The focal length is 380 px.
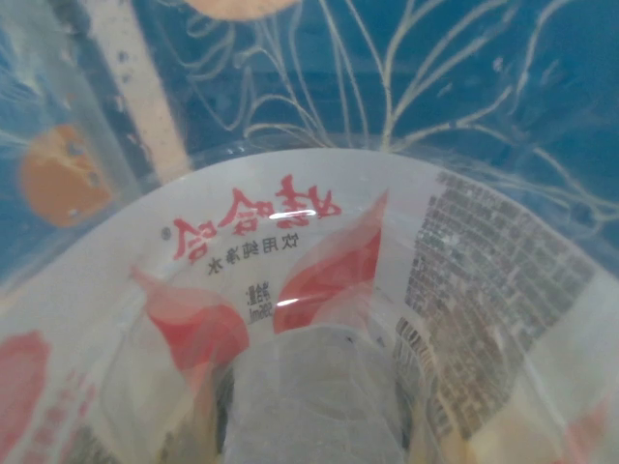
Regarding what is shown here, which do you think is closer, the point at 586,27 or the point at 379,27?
the point at 586,27

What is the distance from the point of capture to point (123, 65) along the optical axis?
410mm

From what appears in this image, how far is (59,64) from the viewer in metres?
0.50

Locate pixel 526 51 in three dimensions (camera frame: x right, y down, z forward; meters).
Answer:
(0.093, -0.077, 0.160)

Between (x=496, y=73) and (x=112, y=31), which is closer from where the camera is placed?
(x=496, y=73)

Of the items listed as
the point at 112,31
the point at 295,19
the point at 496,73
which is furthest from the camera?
the point at 112,31

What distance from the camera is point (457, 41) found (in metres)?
0.17

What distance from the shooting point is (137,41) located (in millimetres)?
362

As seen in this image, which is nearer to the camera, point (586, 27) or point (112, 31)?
point (586, 27)

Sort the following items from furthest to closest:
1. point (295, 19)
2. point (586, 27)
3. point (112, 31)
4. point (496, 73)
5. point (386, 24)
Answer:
point (112, 31) > point (295, 19) > point (386, 24) > point (496, 73) > point (586, 27)

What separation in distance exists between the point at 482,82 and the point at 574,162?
55 millimetres

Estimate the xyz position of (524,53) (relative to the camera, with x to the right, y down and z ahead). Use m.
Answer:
(0.093, -0.076, 0.161)

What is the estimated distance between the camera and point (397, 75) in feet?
0.67

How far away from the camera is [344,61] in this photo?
0.22 metres

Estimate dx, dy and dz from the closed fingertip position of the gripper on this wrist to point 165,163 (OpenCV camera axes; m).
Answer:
(-0.180, -0.120, 0.384)

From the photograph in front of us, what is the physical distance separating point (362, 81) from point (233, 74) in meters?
0.12

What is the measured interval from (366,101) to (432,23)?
58mm

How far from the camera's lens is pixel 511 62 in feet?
0.54

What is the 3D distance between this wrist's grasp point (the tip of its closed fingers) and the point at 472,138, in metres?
0.15

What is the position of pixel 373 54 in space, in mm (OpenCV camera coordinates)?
(36, -97, 207)

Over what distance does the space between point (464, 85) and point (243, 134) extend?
19.9 cm

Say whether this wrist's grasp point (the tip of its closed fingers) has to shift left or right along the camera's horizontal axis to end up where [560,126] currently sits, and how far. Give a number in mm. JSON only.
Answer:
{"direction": "right", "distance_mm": 110}

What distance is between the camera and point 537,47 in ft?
0.51

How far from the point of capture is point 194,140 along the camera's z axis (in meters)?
0.40

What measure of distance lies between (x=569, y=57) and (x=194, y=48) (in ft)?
0.87

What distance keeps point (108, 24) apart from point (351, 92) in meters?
0.30
